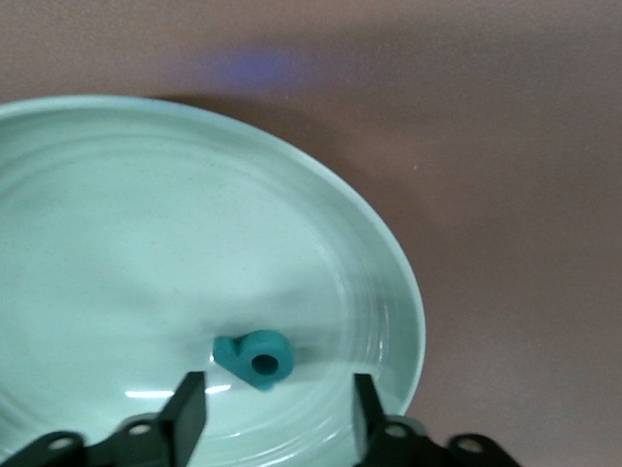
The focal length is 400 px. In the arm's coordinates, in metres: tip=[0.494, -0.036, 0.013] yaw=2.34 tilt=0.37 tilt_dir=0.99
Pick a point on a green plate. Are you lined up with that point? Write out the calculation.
Green plate: pixel (101, 205)
Spot straight below the gripper: (281, 380)
Error right in the picture: about -0.058 m
Error up in the picture: about 0.080 m
Picture right, in the arm's axes = (cos(yaw), sin(yaw)) = (cos(2.34), sin(2.34)) = (-0.696, 0.718)
Picture up, in the arm's axes = (-sin(yaw), cos(yaw)) = (-0.718, -0.696)
Move = error right * picture right + error up * picture up = -0.058 * (-0.696, 0.718) + 0.080 * (-0.718, -0.696) = (-0.017, -0.097) m
Goal = tip + move = (0.494, -0.036) + (-0.017, -0.097) = (0.477, -0.133) m
Length of the move = sqrt((-0.017)^2 + (-0.097)^2) = 0.098 m
Lined up (within 0.02 m)? 0.098 >= 0.02, so no
